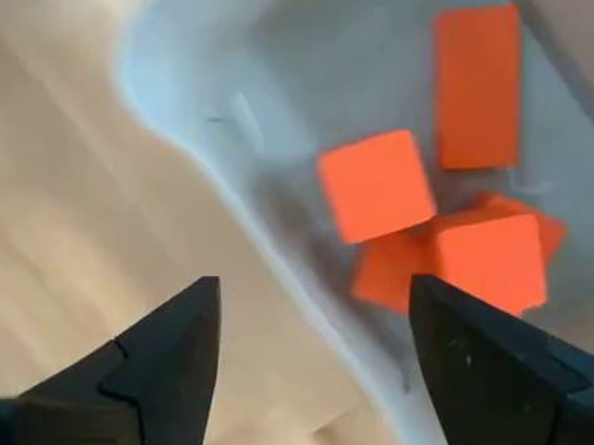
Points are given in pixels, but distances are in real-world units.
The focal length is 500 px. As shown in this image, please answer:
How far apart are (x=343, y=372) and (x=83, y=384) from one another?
190 millimetres

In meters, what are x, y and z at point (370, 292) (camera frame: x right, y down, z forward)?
(0.028, 0.027, 0.194)

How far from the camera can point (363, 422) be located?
0.791ft

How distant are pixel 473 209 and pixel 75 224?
6.99 inches

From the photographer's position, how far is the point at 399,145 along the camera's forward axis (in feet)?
0.504

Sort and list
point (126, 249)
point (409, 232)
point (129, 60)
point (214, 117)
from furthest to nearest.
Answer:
point (126, 249), point (214, 117), point (409, 232), point (129, 60)

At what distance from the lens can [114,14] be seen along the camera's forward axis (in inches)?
8.44

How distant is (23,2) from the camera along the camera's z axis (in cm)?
21.5

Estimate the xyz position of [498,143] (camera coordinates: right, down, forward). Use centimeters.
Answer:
(7.7, -3.1, 19.6)

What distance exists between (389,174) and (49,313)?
0.183 m

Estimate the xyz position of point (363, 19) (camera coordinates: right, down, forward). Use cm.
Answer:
(2.7, -8.4, 20.5)

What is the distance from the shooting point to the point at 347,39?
0.206 metres

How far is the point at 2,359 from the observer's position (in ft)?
0.807

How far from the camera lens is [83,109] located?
0.222 metres

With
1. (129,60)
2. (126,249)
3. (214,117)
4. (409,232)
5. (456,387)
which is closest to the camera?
(456,387)

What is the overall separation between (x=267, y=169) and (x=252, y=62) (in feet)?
0.151

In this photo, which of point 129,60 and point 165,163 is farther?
point 165,163

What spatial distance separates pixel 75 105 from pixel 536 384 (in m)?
0.218

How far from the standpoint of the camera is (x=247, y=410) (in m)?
0.243

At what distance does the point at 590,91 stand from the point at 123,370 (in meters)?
0.201

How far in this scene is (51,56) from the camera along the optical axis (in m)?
0.219

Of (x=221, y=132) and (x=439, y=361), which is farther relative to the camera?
(x=221, y=132)
